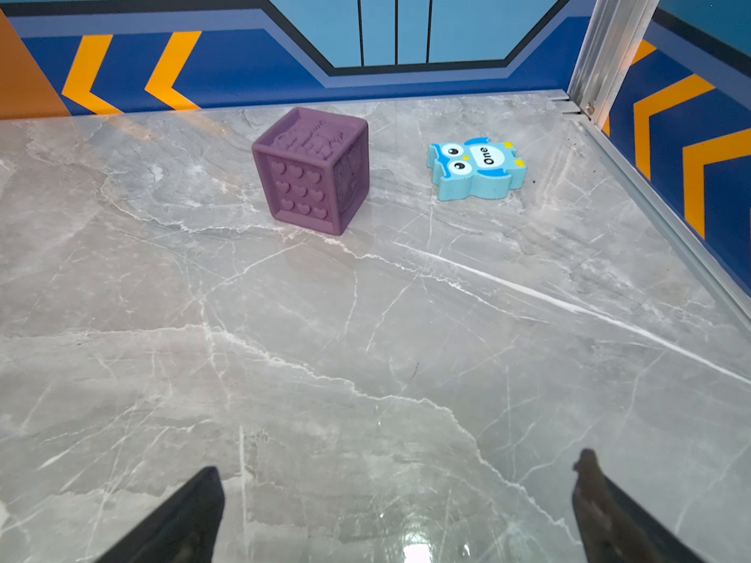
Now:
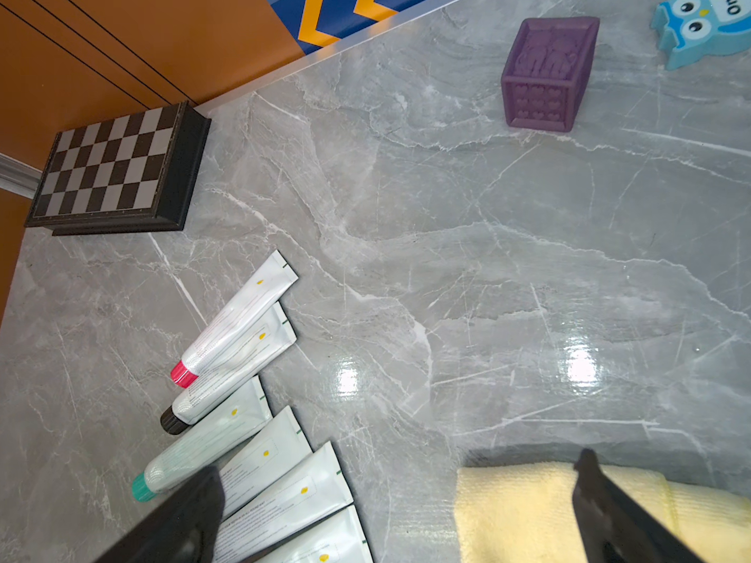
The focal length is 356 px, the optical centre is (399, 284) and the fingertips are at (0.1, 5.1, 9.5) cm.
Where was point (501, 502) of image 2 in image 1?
out of view
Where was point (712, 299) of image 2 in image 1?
[482, 463]
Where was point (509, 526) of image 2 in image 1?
out of view
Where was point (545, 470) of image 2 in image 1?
out of view
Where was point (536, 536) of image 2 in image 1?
out of view
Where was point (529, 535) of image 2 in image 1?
out of view
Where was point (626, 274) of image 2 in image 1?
[378, 419]
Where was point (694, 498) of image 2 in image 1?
out of view
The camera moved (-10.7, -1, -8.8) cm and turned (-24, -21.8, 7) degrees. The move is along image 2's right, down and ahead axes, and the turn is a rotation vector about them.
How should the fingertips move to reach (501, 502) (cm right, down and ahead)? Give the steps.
In image 1: out of view, so can't triangulate
Estimated depth ≈ 23.5 cm
Right of the camera ≈ 6.7 cm
Down from the camera ≈ 13.4 cm
Offset = (right, down, depth) - fingertips = (6.7, 13.4, 23.5) - (0.1, 5.1, 9.5) = (6.6, 8.3, 14.0) cm
Is that point where the fingertips would close? no
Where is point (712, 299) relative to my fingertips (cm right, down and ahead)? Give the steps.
In image 1: (482, 463)
Lens distortion: small
Corrected for the turn = (482, 463) rotated by (24, 21.8, -7) degrees = (643, 295)
Shift in x = 643 - 712 = -69 px
Pixels from centre = 643 - 399 = 244 px
Depth = (focal length * move right - pixels from centre * move ahead) / shift = (356 * (-10.7) - 244 * (-8.8)) / (-69) = (-3809.2 - (-2147.2)) / (-69) = -1662 / (-69) = 24.1 cm
Right of the camera = (x - centre x) * depth / focal length = (712 - 399) * 24.1 / 356 = 21.2 cm
Down from the camera = (y - centre y) * depth / focal length = (299 - 284) * 24.1 / 356 = 1.0 cm
Offset = (right, down, depth) - fingertips = (21.2, 1.0, 24.1) - (0.1, 5.1, 9.5) = (21.1, -4.1, 14.6) cm
Is that point where the fingertips would close? no
